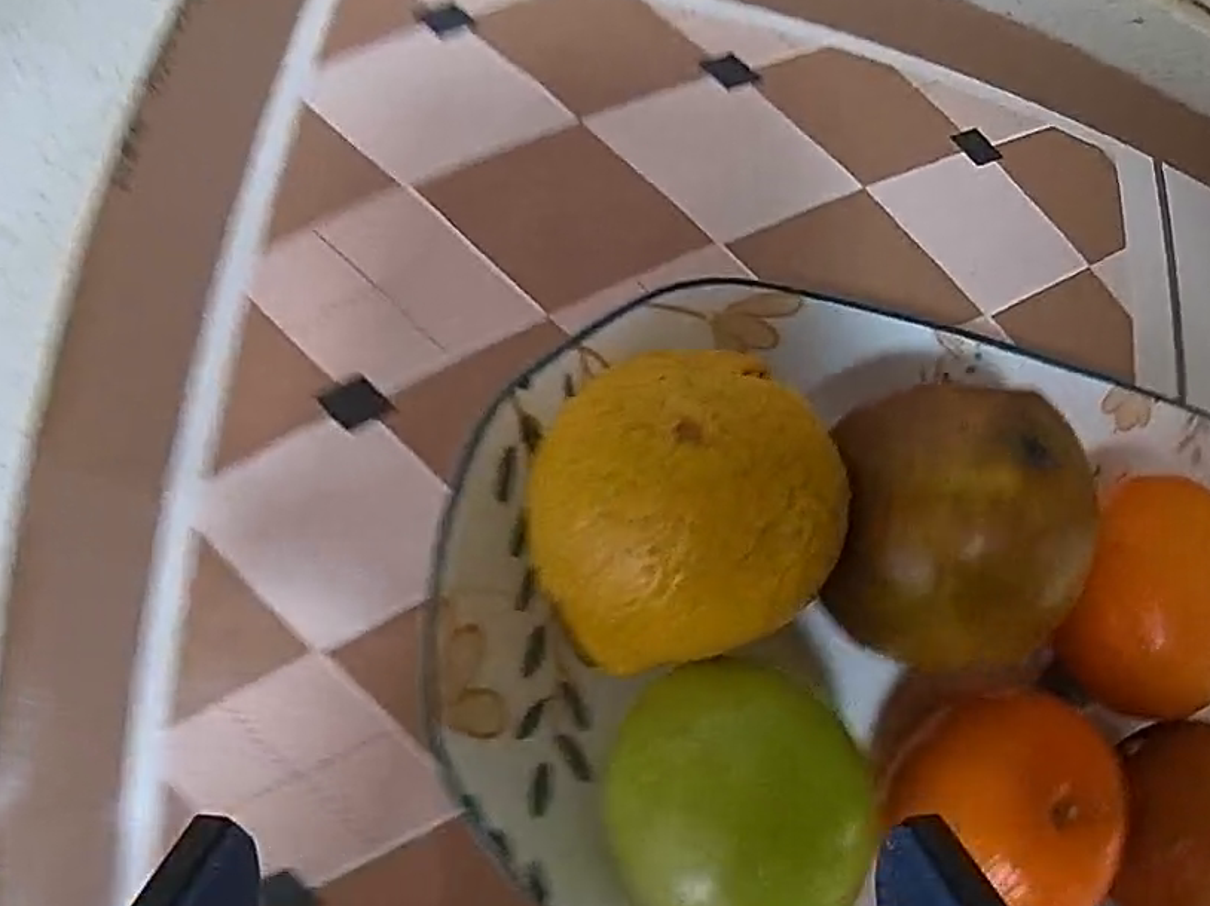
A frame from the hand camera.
Input: If a laser pointer's dot moved from the green fruit at (742, 828) to the brownish fruit at (965, 560) on a screen displaying this picture, would it travel left or right?
Output: right
Input: Which direction, right or left from the camera's perspective, does the brownish fruit at (965, 560) travel if someone pushes it directly toward the green fruit at (742, 828)?
Output: left
Input: If y counts upward from the bottom of the image, does min(y of the brownish fruit at (965, 560), y of the green fruit at (742, 828)) equal the y of the brownish fruit at (965, 560)?
Output: no
